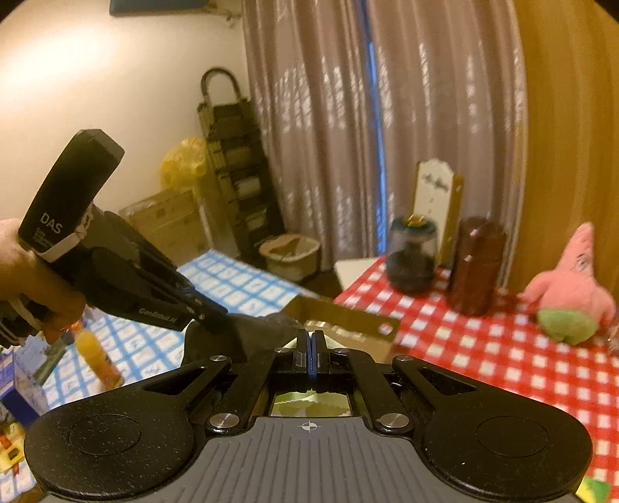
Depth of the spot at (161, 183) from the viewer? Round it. About 171 centimeters.
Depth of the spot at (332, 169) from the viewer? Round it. About 181 centimeters.
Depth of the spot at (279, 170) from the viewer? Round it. About 216 centimeters.
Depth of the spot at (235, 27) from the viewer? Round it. About 173 centimeters.
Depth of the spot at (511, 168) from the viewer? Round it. About 110 centimeters.
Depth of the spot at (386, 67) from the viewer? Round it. About 126 centimeters.
